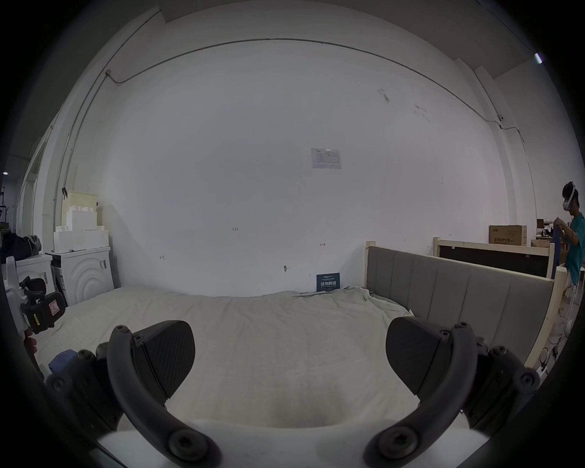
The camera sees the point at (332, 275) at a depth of 122.0 cm.
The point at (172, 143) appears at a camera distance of 106.5 cm.
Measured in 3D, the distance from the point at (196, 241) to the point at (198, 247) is 5.1 cm.
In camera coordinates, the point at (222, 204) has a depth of 113.6 cm.
